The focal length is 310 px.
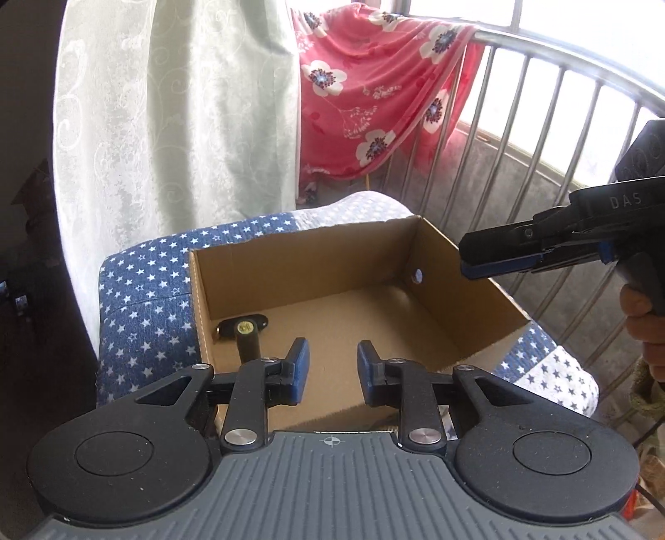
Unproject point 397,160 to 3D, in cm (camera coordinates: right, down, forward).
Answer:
(31.6, -55.2, 144.0)

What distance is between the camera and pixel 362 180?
1.438m

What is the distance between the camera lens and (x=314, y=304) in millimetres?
410

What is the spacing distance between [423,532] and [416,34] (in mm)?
1476

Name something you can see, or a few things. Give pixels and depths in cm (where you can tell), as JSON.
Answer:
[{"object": "metal railing", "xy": [540, 146], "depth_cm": 81.6}, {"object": "red floral cloth", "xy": [374, 104], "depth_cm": 121.4}, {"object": "black key fob", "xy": [260, 320]}, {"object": "white patterned curtain", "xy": [175, 125], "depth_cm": 70.9}, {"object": "star-patterned blue cushion", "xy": [141, 308], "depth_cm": 36.1}, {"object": "open cardboard box", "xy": [454, 266]}]

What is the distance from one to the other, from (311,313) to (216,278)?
0.421ft

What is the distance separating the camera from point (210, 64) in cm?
72.2

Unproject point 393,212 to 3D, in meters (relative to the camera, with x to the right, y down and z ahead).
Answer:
(0.126, -0.128, 0.643)

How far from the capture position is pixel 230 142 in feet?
3.154

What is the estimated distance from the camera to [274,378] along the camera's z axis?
4.00 inches

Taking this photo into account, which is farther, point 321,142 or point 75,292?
point 321,142

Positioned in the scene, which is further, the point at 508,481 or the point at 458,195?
the point at 458,195

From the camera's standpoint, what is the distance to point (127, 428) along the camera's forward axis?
0.177ft

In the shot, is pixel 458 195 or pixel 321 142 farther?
pixel 321 142

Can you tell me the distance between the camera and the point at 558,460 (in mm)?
44

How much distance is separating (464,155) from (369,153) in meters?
0.434

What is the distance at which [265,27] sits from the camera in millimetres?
766

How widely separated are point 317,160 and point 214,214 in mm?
598
